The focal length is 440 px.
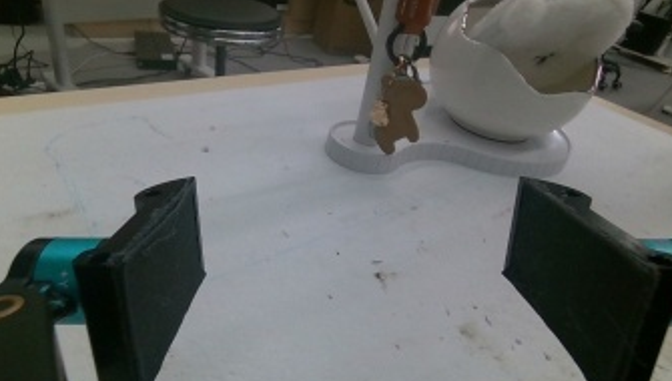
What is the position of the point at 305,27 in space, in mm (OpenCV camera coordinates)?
(-198, -1050, 2814)

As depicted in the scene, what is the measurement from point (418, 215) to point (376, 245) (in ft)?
0.161

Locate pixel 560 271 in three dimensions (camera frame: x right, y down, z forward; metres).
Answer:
(0.045, 0.016, 0.088)

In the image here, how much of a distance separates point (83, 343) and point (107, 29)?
2397 millimetres

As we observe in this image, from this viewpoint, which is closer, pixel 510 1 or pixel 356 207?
pixel 356 207

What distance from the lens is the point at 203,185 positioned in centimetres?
27.2

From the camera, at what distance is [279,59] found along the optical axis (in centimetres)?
242.9

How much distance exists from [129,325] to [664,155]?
1.837ft

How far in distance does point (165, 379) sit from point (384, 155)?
0.213 metres

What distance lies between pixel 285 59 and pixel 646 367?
2.518 m

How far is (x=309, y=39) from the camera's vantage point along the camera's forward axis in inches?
112.25

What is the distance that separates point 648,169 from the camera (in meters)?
0.433

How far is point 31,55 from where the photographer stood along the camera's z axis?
1.670 m

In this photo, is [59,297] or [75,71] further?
[75,71]

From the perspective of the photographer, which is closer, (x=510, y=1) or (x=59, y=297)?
(x=59, y=297)

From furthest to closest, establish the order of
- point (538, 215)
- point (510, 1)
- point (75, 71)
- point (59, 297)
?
point (75, 71), point (510, 1), point (538, 215), point (59, 297)

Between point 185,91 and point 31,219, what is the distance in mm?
196

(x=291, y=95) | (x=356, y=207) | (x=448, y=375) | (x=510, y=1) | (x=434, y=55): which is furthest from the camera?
(x=291, y=95)

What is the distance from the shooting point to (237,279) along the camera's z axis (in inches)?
8.41

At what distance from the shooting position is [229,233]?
0.789 feet

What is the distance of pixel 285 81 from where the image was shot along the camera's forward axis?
45.1 centimetres

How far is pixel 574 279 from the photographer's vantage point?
0.277 ft

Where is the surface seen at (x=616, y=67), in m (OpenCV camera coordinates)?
(2.062, -0.907, 3.297)
